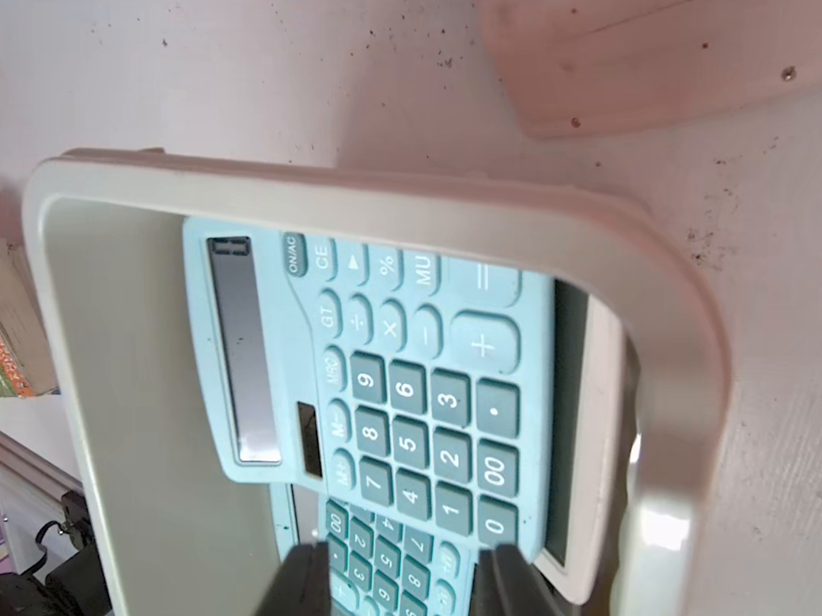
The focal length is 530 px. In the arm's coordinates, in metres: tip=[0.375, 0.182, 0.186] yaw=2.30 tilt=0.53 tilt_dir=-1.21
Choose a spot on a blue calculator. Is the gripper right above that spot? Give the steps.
Blue calculator: pixel (373, 355)
Spot straight below the gripper: (552, 368)
Offset right in the picture ≈ -0.067 m
Offset up in the picture ≈ -0.009 m, ignoring height (the point only appears above the landing spot because of the viewpoint)
Picture right, in the arm's axes = (cos(yaw), sin(yaw)) = (cos(2.30), sin(2.30)) = (-0.666, 0.746)
Picture up, in the arm's axes = (-sin(yaw), cos(yaw)) = (-0.746, -0.666)
Move = offset right × picture right + offset up × picture up = -0.067 × (-0.666, 0.746) + (-0.009) × (-0.746, -0.666) = (0.051, -0.044) m
New position = tip + move = (0.375, 0.182) + (0.051, -0.044) = (0.426, 0.138) m
Distance to move = √(0.051² + (-0.044)²) = 0.067 m
Lined up (within 0.02 m)? 0.067 ≥ 0.02, so no
